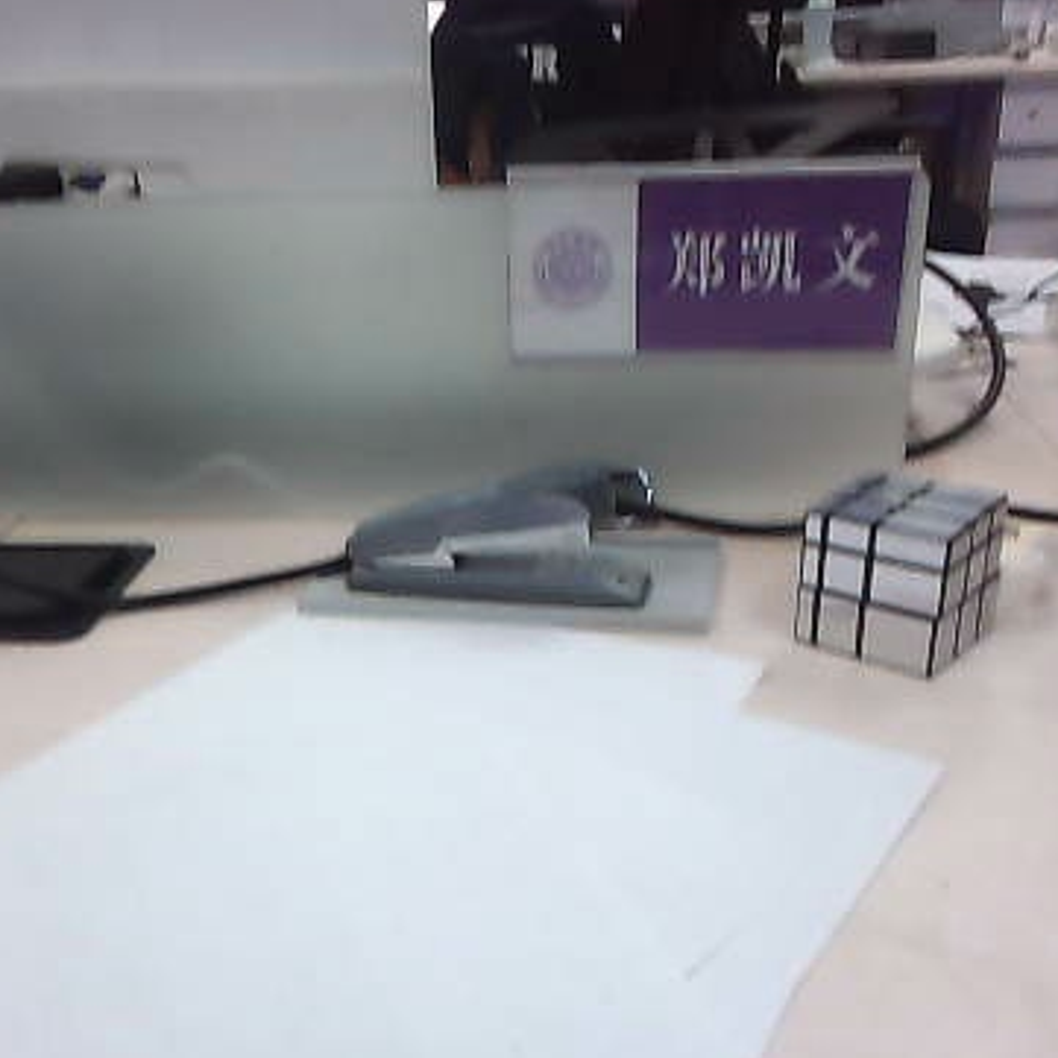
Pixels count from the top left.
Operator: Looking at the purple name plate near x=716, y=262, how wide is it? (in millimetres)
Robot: Roughly 81 millimetres.
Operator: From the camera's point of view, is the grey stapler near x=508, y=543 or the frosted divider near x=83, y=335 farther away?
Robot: The frosted divider.
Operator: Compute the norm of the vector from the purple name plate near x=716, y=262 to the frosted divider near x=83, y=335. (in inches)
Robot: ~12.4 inches
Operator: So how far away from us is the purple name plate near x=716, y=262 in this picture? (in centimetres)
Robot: 60.5 centimetres or so.
